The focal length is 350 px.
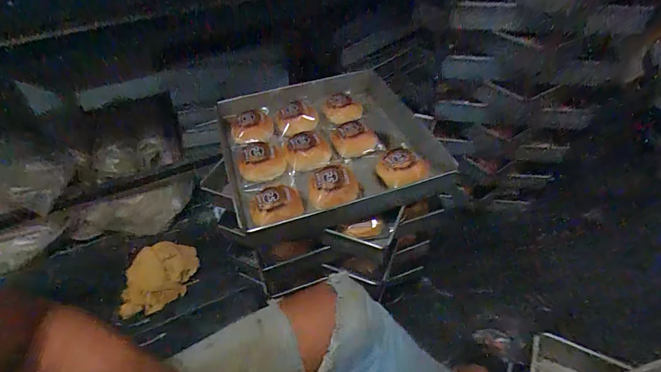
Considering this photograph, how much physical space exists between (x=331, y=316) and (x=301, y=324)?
44 mm

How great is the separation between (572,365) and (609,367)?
46 mm

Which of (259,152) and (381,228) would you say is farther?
(259,152)

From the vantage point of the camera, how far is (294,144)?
72.7 centimetres

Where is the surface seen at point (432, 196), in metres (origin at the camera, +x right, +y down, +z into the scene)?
(0.200, 0.020, 0.673)

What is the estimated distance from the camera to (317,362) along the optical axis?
44.7cm

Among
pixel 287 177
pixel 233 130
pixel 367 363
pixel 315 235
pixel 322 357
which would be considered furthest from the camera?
pixel 233 130

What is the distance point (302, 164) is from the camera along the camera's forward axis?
733 mm

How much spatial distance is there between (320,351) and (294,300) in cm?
7.9

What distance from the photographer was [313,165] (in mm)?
740

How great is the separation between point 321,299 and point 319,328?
0.123ft

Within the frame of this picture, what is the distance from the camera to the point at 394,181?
0.651 m

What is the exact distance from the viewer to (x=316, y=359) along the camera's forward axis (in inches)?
17.62

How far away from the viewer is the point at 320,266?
2.266ft

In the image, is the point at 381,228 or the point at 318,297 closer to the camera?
the point at 318,297

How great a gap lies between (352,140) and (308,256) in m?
0.252

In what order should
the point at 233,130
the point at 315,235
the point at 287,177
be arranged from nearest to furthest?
the point at 315,235 < the point at 287,177 < the point at 233,130

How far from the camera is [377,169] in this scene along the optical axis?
0.682m

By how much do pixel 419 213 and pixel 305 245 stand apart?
241 millimetres

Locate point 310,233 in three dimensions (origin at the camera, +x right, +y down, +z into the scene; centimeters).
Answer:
(-3.7, 8.8, 63.9)

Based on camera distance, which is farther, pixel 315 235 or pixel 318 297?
pixel 315 235

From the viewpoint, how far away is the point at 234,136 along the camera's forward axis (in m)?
0.811

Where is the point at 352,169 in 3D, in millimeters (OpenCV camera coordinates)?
(45, -33, 694)
